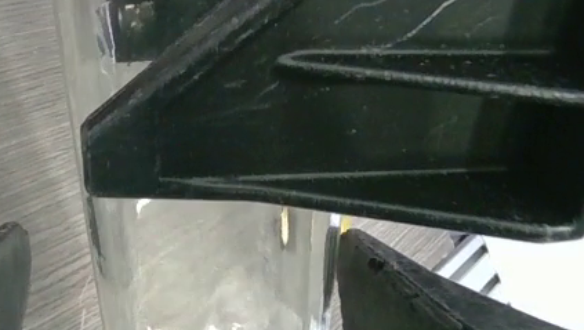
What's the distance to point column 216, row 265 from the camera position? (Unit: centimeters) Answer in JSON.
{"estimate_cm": 12.9}

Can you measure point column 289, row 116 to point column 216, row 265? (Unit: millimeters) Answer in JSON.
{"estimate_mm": 49}

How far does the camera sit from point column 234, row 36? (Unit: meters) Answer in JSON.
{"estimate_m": 0.084}

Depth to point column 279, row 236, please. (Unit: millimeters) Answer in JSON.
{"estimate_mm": 132}

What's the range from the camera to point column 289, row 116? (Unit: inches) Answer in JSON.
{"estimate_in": 3.7}

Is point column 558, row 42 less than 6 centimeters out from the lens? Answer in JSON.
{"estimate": false}

